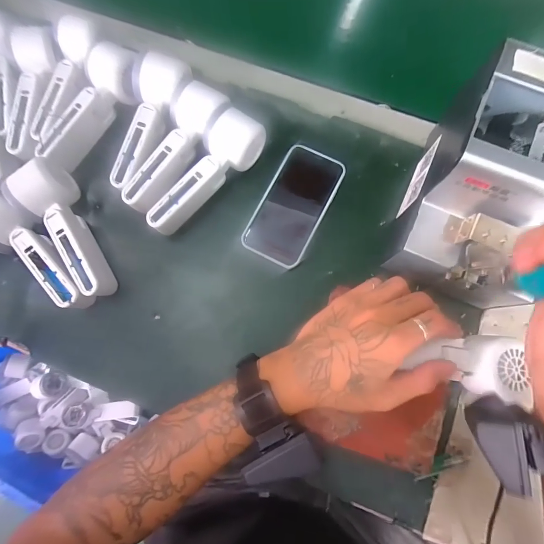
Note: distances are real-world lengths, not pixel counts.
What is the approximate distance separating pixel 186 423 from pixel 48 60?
436 millimetres

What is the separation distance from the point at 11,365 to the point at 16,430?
0.476ft

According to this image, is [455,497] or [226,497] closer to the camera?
[455,497]

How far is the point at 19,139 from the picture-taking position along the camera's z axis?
1.220 feet

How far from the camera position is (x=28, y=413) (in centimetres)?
73.5

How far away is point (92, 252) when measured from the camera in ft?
1.153

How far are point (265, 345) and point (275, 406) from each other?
0.121 meters

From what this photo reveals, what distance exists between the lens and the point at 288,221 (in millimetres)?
381

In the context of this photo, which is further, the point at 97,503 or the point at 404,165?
the point at 404,165

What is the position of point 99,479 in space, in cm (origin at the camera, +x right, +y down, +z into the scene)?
(-14.2, 17.2, 27.0)

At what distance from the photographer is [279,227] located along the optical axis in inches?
14.97

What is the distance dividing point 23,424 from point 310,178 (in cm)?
82.1

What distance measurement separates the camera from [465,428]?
0.336 metres

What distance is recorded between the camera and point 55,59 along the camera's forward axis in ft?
1.262

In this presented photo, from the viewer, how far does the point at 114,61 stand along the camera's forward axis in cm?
36.3

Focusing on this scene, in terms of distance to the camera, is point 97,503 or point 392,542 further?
point 392,542

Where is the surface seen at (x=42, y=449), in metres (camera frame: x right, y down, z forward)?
(-0.521, 0.404, 0.744)

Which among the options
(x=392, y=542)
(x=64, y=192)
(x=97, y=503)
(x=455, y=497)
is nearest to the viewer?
(x=97, y=503)

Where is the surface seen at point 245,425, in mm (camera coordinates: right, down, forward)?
(-22, 128, 272)

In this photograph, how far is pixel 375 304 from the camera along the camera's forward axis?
281 mm

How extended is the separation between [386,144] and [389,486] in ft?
1.248

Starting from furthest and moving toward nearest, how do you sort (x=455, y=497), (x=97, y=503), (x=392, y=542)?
(x=392, y=542), (x=455, y=497), (x=97, y=503)

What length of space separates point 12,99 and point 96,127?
91mm
